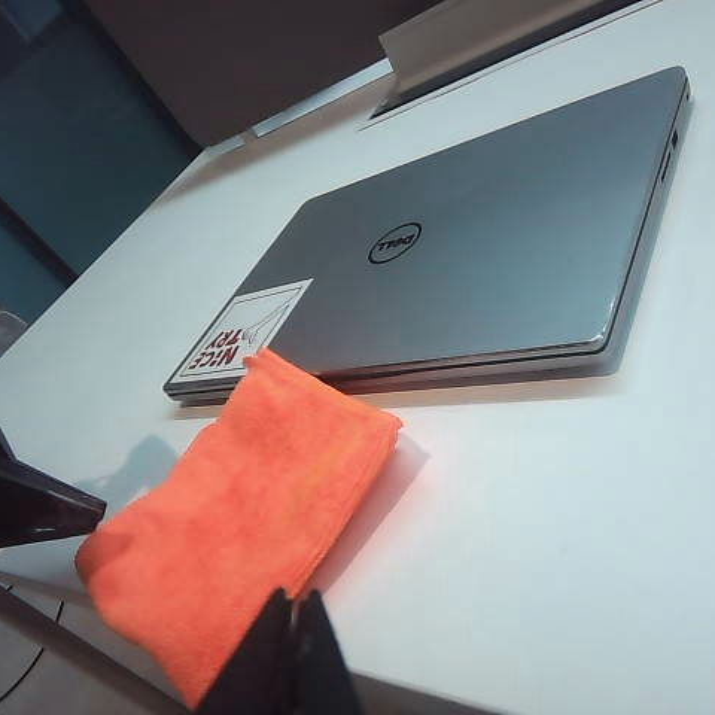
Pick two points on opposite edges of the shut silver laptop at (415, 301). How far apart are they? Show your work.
Real size ≈ 32.2 cm
Opposite edges: (166, 392), (662, 212)
Size in the image = √((662 − 166)² + (392 − 212)²) = 528 px
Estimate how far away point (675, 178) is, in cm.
35.3
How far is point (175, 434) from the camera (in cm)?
44.7
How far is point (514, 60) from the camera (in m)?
0.634
